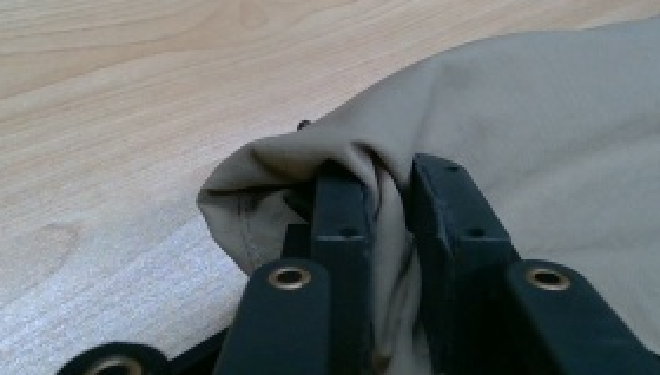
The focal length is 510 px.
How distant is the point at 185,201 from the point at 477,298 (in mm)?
99

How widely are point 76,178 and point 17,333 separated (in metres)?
0.044

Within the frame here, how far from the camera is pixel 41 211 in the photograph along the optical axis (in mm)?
139

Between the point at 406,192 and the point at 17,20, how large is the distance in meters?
0.147

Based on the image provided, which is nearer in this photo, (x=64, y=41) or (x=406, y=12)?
(x=64, y=41)

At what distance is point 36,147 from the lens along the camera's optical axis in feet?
0.485

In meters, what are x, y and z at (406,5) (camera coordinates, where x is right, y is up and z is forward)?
(0.034, 0.082, 0.227)

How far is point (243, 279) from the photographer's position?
144 mm

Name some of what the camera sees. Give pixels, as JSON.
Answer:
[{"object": "cloth", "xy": [637, 145]}]

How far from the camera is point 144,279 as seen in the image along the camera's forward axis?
0.449 ft

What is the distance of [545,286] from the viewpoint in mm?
70

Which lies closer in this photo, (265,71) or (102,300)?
(102,300)

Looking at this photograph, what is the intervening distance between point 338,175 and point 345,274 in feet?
0.085

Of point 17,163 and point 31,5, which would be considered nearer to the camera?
point 17,163

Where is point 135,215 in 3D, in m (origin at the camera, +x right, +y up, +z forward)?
(-0.055, -0.008, 0.145)

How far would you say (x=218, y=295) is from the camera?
0.139 metres

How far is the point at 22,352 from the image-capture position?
12.1cm

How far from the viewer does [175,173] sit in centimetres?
15.5
